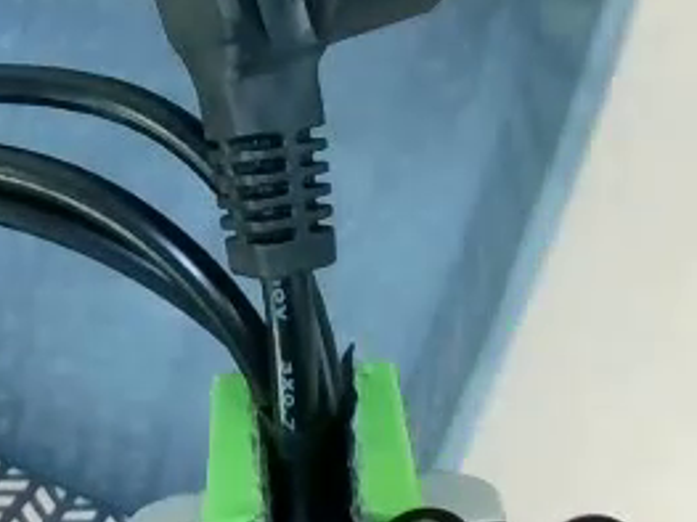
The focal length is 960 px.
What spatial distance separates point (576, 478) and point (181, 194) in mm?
188

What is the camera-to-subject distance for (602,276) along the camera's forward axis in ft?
1.111

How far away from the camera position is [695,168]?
320mm

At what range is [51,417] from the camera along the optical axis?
1.289 ft

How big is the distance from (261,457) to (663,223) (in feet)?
0.764

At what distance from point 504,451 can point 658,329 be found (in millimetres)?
76

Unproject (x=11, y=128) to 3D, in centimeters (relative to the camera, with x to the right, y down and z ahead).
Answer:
(-12.9, -5.1, 35.2)

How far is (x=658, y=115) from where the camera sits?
1.039 feet

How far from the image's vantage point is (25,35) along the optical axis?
0.338m

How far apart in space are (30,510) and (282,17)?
324mm

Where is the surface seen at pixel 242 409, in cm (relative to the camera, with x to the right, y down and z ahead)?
(-1.5, 2.2, 14.1)

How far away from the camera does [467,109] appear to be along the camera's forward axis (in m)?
0.322

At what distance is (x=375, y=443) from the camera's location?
0.134m

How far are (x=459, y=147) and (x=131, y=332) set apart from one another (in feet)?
0.487

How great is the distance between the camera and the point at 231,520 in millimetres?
116

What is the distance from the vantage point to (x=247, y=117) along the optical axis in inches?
4.84

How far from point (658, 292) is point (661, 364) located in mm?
28

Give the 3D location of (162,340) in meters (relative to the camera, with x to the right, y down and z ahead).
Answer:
(-0.072, 0.032, 0.372)
